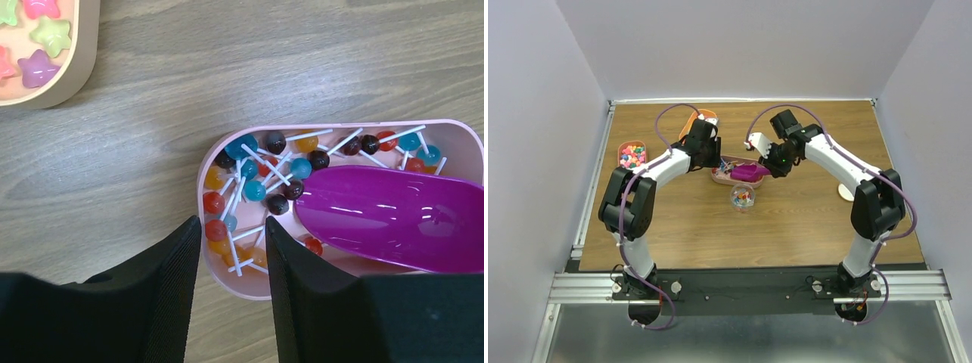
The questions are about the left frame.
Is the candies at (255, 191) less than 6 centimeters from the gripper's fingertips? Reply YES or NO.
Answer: YES
